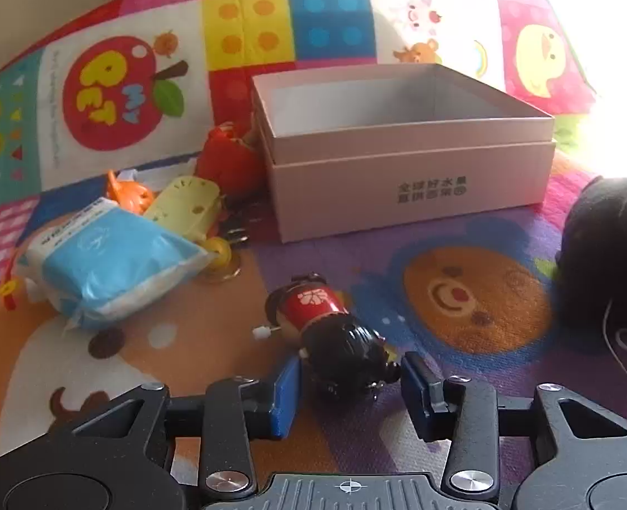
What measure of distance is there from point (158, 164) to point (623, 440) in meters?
0.413

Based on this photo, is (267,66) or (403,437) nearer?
(403,437)

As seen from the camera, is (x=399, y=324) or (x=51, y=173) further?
(x=51, y=173)

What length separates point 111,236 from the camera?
0.195 m

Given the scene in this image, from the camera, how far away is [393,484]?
6.0 centimetres

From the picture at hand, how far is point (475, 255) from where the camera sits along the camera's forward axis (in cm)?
23.4

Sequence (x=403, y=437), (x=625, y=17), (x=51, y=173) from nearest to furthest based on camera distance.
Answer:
(x=403, y=437) → (x=51, y=173) → (x=625, y=17)

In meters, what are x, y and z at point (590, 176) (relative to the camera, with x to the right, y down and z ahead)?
(0.248, -0.073, 0.310)

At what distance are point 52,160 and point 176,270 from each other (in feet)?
0.952

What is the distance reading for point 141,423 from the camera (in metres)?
0.078

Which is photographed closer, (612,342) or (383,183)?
(612,342)

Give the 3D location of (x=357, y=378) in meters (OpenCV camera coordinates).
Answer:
(0.014, 0.040, 0.130)

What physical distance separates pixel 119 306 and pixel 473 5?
21.87 inches

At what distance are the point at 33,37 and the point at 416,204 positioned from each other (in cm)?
121.4

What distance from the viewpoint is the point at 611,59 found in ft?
5.193

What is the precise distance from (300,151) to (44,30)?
120.4cm

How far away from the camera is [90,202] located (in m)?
0.335

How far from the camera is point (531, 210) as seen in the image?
27.3 cm

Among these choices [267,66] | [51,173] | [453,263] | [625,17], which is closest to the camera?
[453,263]

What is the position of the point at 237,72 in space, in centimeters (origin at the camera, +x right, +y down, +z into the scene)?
(-8.6, -19.7, 41.6)

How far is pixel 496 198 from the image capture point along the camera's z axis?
26.7cm

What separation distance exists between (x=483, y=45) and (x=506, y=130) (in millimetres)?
336

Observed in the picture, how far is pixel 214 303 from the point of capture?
21.7 cm
